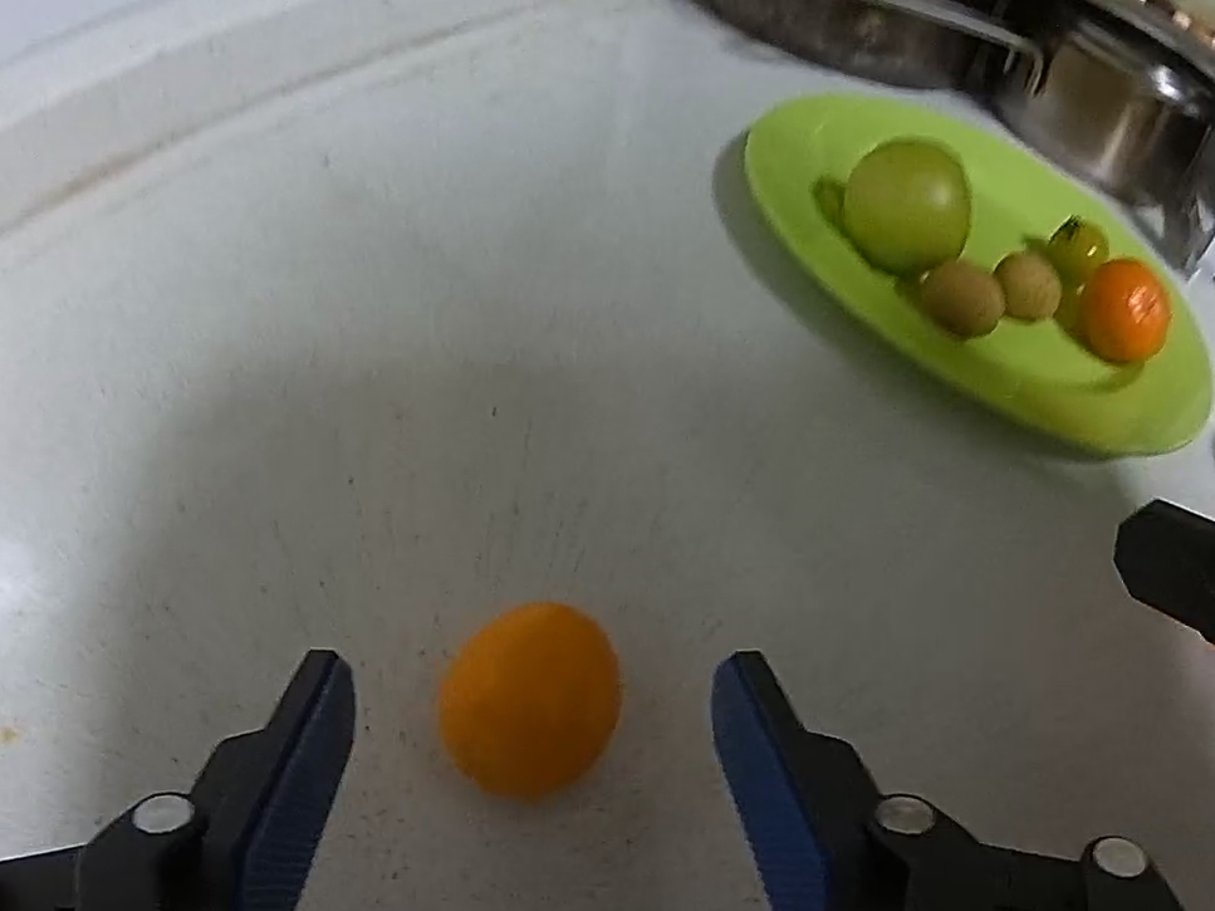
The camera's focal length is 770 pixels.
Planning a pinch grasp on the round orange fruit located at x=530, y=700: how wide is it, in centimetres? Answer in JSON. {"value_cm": 3.8}
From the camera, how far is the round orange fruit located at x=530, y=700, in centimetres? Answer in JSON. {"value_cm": 13.2}
